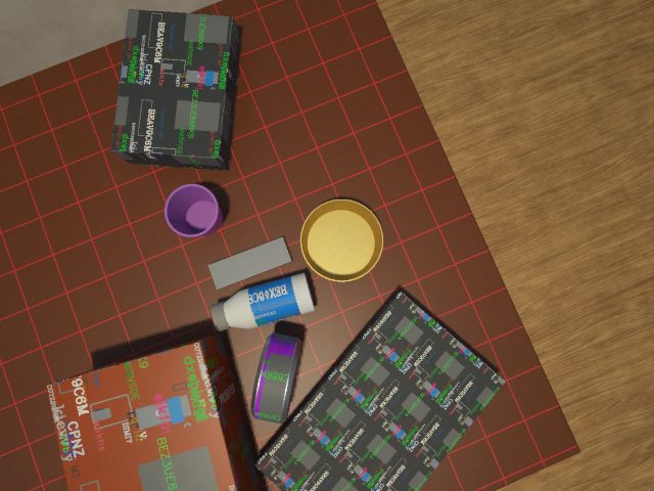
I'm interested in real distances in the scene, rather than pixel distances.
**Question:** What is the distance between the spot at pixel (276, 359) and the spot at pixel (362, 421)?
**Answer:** 12 cm

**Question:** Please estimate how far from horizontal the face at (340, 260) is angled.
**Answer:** 0°

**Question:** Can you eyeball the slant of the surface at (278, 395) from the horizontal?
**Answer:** 11°

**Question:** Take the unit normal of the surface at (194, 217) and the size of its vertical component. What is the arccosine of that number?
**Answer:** 0°

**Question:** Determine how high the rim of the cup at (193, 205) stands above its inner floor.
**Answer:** 5 cm

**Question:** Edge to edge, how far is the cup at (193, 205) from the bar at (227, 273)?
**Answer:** 3 cm

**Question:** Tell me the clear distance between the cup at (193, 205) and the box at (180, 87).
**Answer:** 3 cm

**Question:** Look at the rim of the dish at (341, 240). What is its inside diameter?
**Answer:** 9 cm

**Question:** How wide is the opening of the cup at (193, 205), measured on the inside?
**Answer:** 5 cm

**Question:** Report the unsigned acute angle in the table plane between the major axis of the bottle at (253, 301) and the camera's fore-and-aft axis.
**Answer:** 74°

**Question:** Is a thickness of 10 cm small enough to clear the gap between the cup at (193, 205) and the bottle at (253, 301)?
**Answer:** no

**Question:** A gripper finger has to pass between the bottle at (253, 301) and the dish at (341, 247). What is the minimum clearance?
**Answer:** 1 cm

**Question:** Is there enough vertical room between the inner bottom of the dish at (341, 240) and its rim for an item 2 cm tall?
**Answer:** yes

